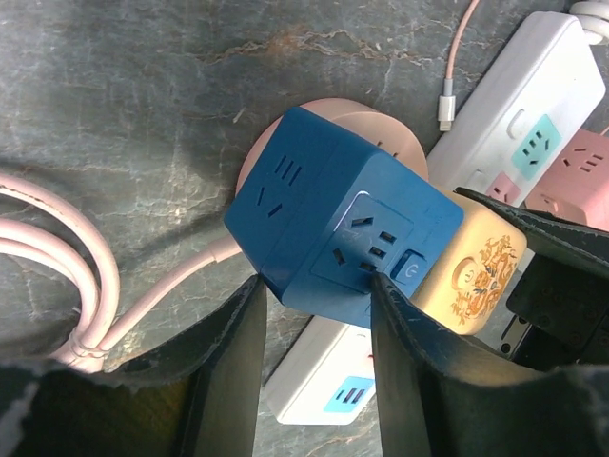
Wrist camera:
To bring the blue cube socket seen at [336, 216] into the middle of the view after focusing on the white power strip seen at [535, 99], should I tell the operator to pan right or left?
left

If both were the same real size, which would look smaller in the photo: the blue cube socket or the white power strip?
the white power strip

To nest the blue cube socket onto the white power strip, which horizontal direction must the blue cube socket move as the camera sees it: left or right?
right

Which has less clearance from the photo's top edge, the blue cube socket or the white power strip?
the white power strip

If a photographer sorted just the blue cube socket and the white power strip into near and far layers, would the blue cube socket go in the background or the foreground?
the foreground

